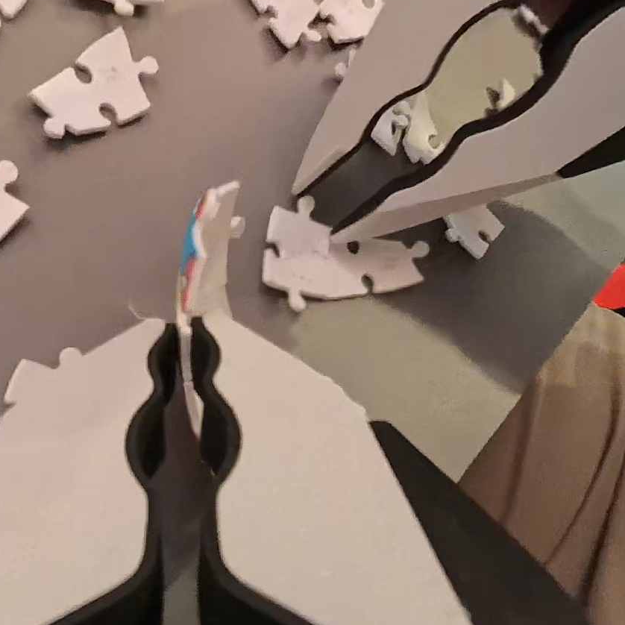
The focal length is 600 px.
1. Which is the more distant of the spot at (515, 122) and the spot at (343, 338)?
The spot at (343, 338)
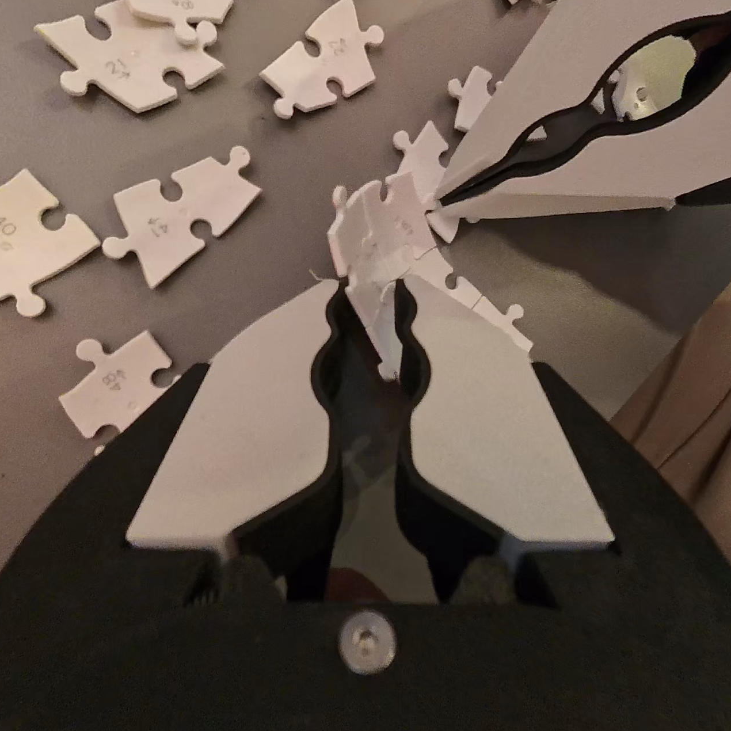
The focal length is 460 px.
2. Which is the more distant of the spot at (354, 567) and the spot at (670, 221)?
The spot at (670, 221)
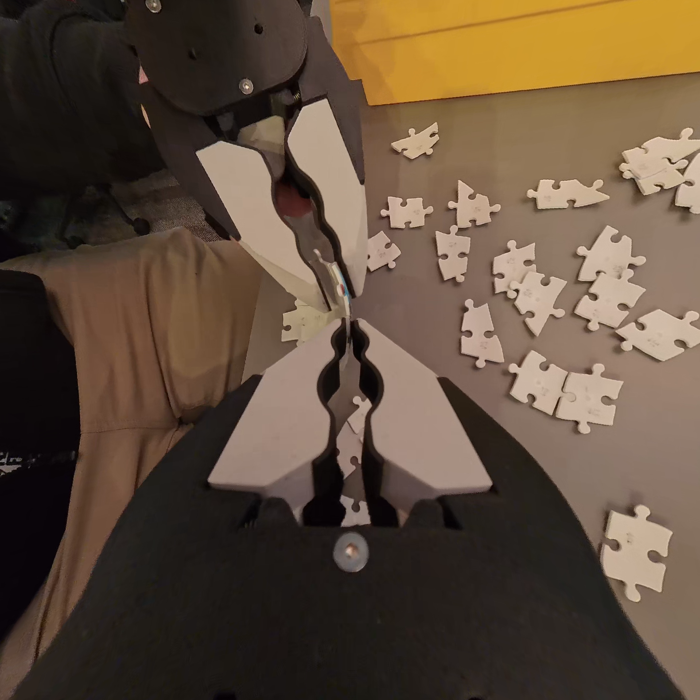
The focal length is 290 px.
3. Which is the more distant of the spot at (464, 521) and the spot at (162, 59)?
The spot at (162, 59)
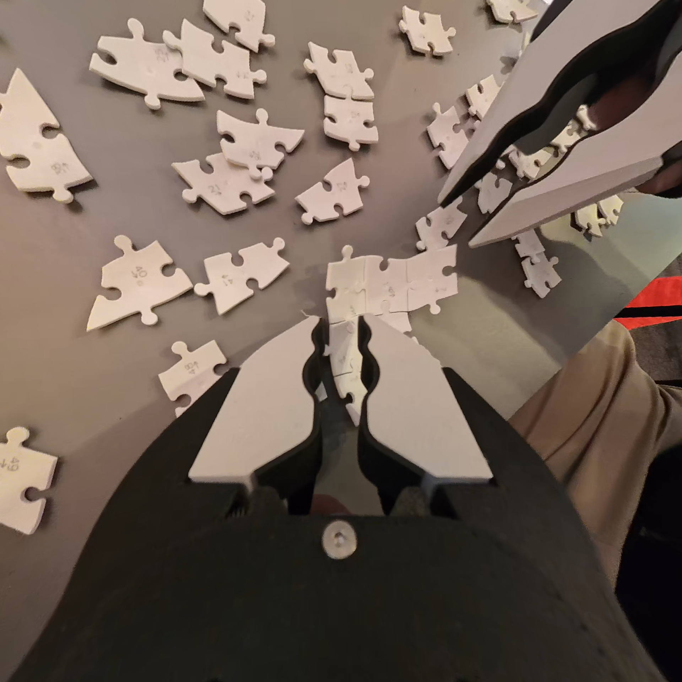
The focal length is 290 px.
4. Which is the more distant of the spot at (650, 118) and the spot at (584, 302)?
The spot at (584, 302)
